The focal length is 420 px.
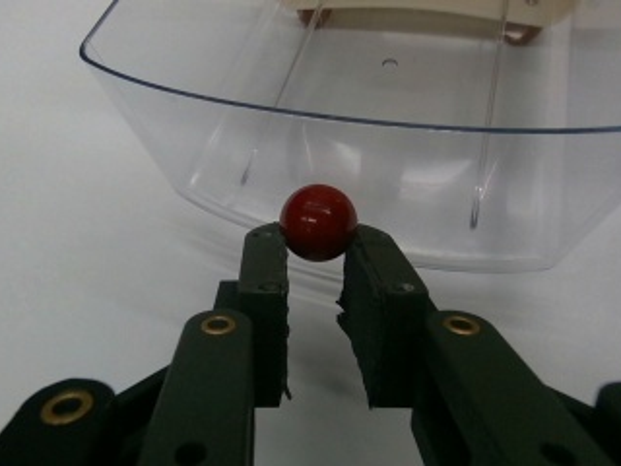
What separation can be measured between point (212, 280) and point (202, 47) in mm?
136

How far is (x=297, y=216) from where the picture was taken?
9.7 centimetres

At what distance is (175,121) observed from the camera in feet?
0.62

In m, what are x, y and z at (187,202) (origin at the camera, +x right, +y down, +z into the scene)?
(-0.049, -0.012, 0.164)

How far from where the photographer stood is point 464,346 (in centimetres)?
6.7

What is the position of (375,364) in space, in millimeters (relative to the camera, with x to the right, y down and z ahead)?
(12, 24, 78)

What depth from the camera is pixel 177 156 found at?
6.99 inches

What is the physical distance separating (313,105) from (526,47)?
9.6cm

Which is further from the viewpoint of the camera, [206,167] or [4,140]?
[4,140]

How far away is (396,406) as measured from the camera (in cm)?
7.9

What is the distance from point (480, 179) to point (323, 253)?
0.09 m

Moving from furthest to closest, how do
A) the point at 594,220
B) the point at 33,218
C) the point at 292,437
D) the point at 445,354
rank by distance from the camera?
the point at 33,218
the point at 594,220
the point at 292,437
the point at 445,354

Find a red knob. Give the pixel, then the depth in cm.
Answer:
(319, 222), 9.5 cm

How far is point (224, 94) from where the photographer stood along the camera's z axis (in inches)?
7.68

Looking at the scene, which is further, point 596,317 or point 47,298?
point 47,298

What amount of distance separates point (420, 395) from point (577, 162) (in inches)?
4.83

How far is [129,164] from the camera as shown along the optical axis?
179 mm

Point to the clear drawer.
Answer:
(375, 146)

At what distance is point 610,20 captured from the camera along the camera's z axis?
19.2 centimetres
